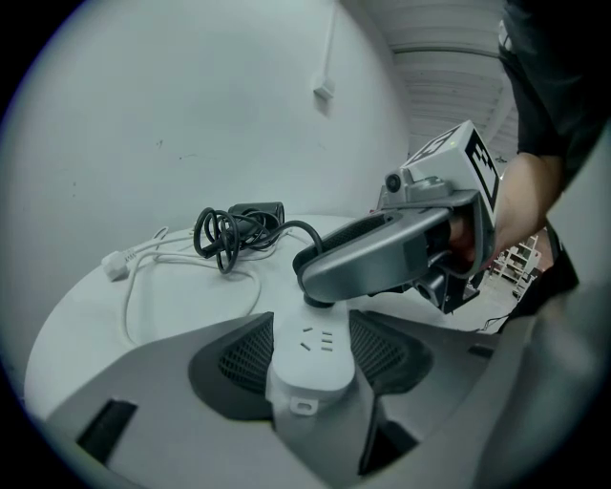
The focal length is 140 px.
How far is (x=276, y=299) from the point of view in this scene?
0.519 ft

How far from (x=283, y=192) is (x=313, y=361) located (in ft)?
1.769

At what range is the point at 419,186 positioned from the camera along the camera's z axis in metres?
0.096

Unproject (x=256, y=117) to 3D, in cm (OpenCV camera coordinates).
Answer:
(-15.7, -39.1, 34.8)

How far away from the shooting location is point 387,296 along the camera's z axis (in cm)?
18.5

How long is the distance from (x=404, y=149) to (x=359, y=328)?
234.9 centimetres

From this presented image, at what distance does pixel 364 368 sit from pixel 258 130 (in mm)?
560

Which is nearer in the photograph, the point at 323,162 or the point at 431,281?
the point at 431,281

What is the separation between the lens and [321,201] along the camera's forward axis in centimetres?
70.5

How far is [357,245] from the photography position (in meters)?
0.079

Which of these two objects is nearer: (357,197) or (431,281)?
(431,281)

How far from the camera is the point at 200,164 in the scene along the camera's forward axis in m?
0.305

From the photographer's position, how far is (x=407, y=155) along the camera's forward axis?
1.692 meters

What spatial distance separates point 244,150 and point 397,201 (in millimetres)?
446

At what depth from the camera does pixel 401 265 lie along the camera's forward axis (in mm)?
68

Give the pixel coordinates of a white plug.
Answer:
(115, 265)

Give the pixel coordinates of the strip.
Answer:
(308, 359)

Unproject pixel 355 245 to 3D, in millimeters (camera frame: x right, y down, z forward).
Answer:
(28, 1, 80)

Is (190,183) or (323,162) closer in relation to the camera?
(190,183)
